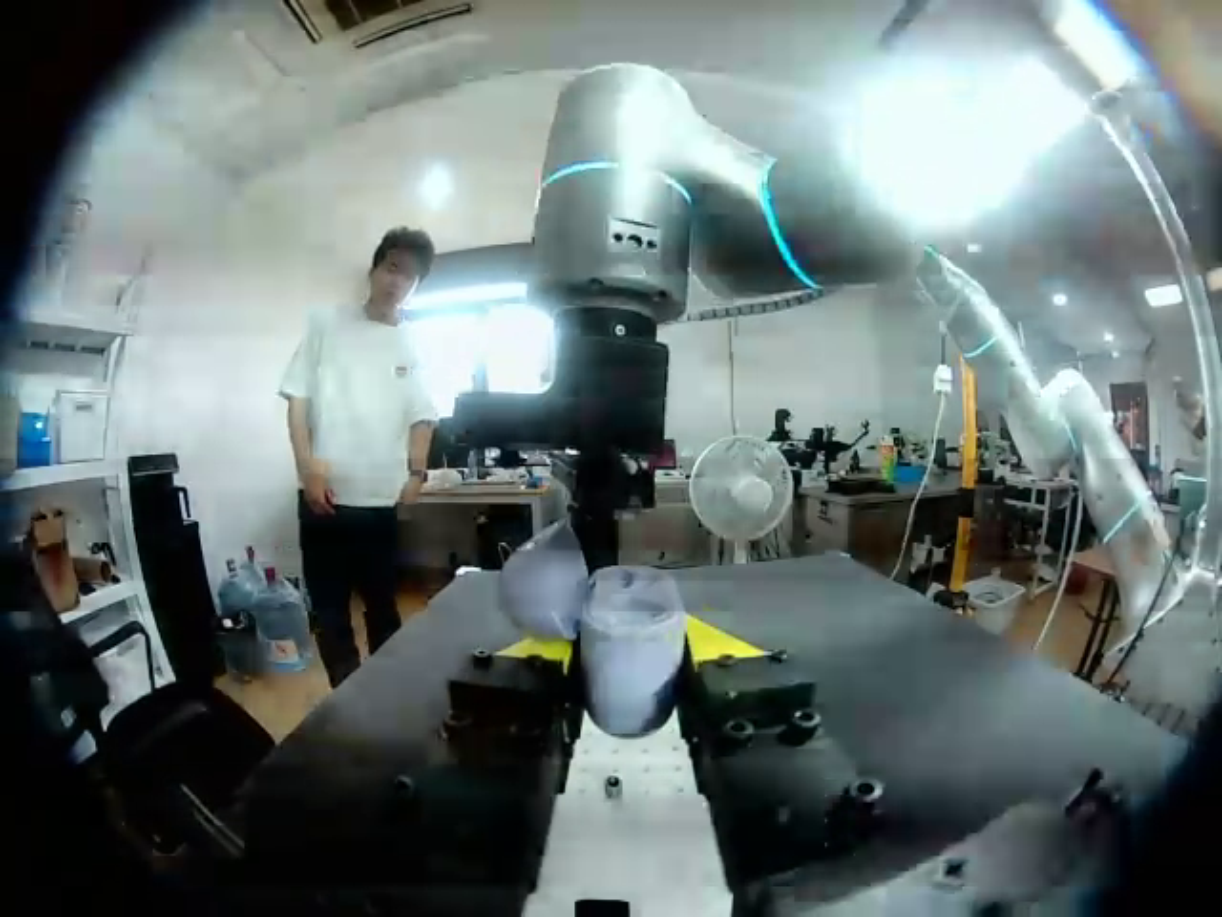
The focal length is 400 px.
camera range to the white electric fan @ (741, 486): 109.3 cm.
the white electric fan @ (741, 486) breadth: 31.4 cm.
